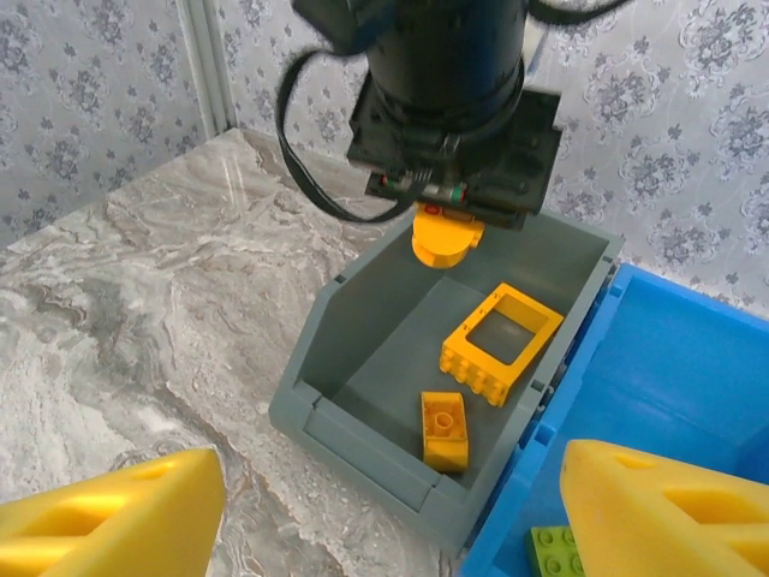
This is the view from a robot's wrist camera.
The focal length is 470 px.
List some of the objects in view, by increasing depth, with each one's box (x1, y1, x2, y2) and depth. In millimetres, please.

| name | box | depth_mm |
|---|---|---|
| green toy brick | [526, 527, 585, 577] | 287 |
| yellow toy brick | [422, 392, 469, 472] | 337 |
| blue plastic bin | [460, 266, 769, 577] | 364 |
| yellow toy brick | [440, 284, 564, 406] | 376 |
| gray plastic bin | [269, 213, 621, 555] | 383 |

